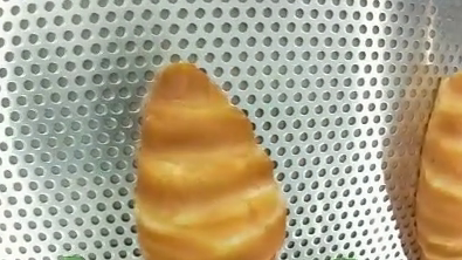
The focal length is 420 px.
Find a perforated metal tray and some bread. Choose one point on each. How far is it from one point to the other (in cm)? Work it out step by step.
Perforated metal tray: pixel (25, 32), depth ≈ 17.4 cm
Bread: pixel (209, 202), depth ≈ 16.7 cm
Offset across the image ≈ 11.1 cm
Depth offset = 17.4 - 16.7 = 0.7 cm
Distance = sqrt(offset across the image^2 + depth offset^2) = sqrt(11.1^2 + 0.7^2) = 11.1 cm
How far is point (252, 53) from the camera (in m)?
0.197
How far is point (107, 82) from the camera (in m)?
0.187
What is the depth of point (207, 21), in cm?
18.9
